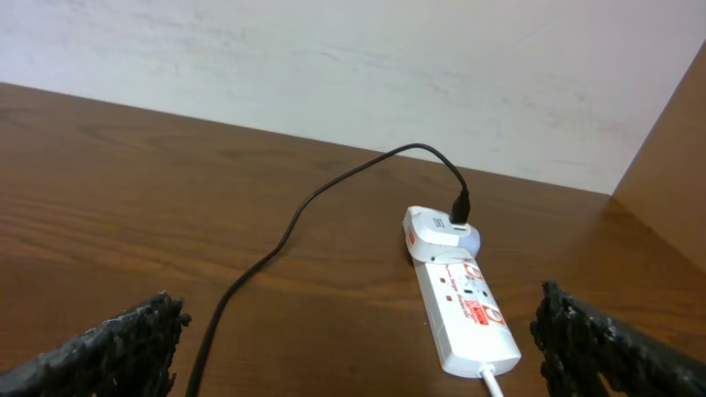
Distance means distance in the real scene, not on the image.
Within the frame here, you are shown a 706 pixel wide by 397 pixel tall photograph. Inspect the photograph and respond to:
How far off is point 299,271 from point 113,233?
0.593ft

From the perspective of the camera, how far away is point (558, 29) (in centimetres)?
53.5

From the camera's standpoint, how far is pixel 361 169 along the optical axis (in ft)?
1.718

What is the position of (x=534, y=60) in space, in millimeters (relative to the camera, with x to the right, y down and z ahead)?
(289, -214, 557)

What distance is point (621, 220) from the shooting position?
1.835 ft

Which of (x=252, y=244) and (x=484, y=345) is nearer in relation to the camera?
(x=484, y=345)

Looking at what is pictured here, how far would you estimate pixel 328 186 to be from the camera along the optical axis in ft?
1.529

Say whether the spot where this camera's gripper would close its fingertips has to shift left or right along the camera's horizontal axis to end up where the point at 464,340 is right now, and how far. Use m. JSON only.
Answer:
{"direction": "right", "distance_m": 0.089}

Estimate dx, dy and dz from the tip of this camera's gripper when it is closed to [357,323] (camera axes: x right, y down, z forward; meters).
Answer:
(0.007, 0.071, 0.203)

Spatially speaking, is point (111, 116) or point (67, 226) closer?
point (67, 226)

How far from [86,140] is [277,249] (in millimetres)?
332

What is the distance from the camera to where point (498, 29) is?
1.750ft

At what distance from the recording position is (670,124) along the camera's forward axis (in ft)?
1.892

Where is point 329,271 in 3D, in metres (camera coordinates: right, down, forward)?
(-0.020, 0.072, 0.345)

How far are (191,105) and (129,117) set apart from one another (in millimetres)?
94

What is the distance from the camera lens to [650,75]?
57.0 centimetres

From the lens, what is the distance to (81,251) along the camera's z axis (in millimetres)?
310

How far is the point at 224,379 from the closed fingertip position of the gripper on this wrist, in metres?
0.187

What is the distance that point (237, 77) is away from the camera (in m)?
0.550

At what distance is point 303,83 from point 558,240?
43.0cm

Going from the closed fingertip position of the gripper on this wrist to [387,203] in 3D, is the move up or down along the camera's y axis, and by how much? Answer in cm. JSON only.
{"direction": "up", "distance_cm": 2.6}

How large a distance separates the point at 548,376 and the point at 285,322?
0.231m

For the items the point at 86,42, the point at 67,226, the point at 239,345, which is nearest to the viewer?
the point at 239,345

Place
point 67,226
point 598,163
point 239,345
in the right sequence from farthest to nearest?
point 598,163
point 67,226
point 239,345

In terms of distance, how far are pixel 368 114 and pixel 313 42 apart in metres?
0.140

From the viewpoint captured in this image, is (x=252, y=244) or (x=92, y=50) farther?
(x=92, y=50)

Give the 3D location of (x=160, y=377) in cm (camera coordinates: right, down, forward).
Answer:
(-4.8, 4.6, 8.9)
